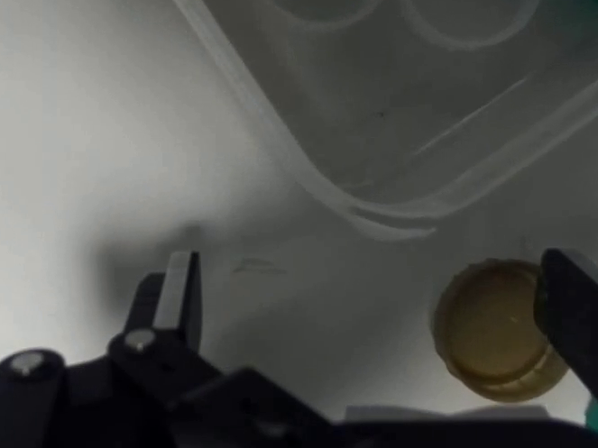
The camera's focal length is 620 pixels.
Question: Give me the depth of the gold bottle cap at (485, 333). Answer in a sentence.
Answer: Measured from the camera, the gold bottle cap at (485, 333) is 18.0 cm away.

